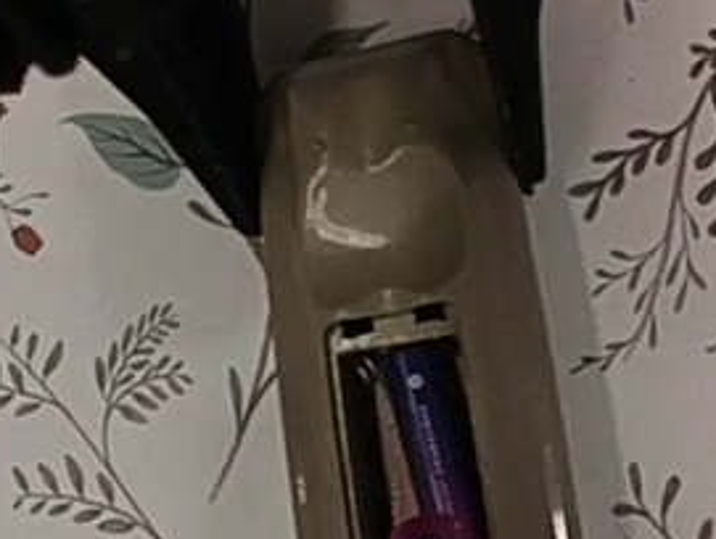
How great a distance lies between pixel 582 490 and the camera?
0.541ft

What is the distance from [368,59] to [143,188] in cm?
6.0

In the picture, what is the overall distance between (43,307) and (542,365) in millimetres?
110

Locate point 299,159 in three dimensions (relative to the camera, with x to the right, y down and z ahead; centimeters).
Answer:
(-1.1, -2.0, 16.2)

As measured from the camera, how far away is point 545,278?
174 millimetres

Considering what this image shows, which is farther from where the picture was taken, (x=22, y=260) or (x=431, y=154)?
(x=22, y=260)

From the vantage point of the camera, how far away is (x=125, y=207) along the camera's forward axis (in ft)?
0.633

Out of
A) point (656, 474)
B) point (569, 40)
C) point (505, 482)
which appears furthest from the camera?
point (569, 40)

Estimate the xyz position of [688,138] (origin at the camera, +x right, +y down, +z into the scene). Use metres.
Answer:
(0.067, -0.027, 0.175)

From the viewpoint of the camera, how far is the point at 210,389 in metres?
0.182

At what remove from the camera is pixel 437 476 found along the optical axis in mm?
143

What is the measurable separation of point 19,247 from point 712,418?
0.501ft

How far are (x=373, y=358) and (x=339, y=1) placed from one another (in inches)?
3.37

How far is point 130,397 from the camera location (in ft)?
0.605

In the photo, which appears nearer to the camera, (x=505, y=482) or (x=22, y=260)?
(x=505, y=482)

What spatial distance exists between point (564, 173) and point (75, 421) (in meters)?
0.115

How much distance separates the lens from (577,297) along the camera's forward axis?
172 mm

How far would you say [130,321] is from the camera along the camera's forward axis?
18.8 centimetres

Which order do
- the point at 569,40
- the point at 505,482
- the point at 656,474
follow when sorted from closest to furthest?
the point at 505,482, the point at 656,474, the point at 569,40

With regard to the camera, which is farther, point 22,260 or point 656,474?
point 22,260

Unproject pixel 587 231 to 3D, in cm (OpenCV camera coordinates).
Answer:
(4.5, -0.8, 17.5)

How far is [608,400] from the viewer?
16.7 cm

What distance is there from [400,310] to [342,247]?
1.5 cm
